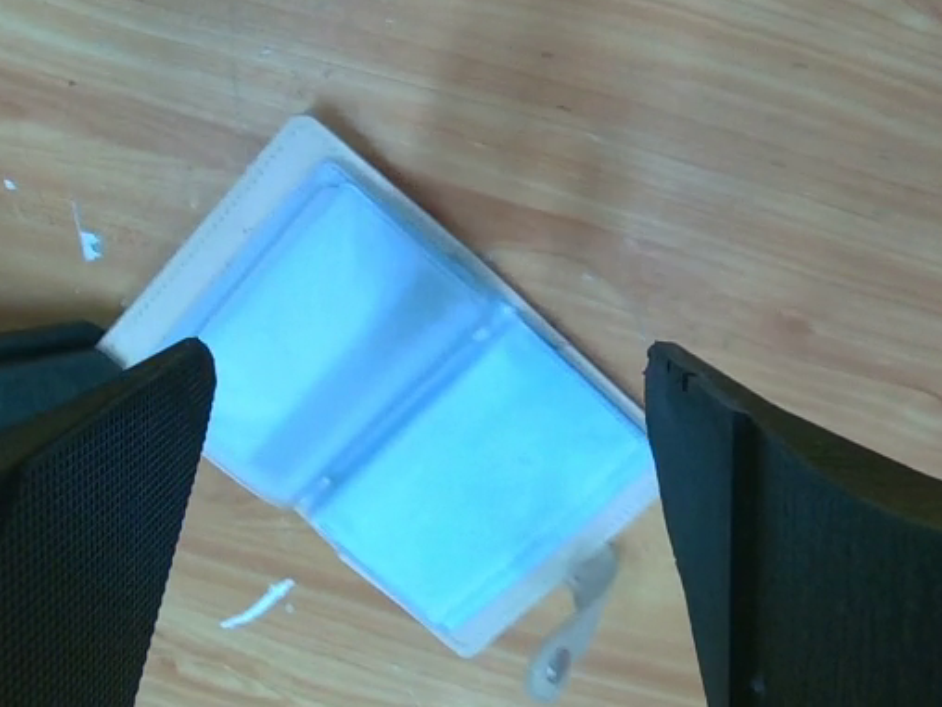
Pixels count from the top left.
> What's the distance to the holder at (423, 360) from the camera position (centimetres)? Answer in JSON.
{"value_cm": 24.5}
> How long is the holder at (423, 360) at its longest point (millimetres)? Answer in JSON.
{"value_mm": 177}
